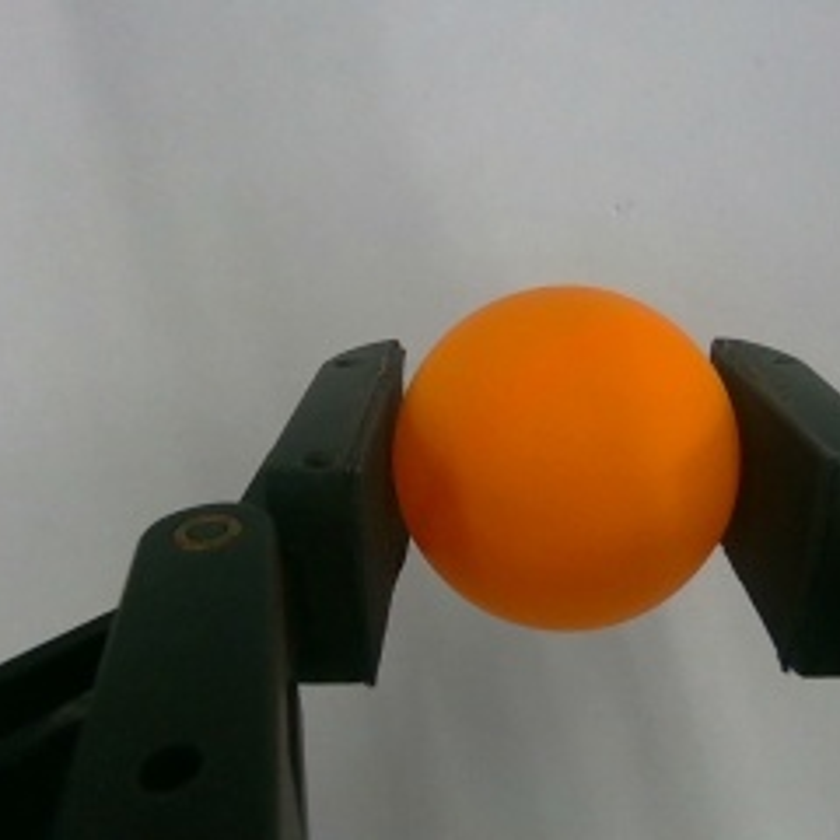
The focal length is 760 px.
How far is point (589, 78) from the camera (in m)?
0.165
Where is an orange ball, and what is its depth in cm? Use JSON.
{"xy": [568, 446], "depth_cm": 8.6}
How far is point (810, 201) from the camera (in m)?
0.161
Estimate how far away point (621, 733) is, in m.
0.160
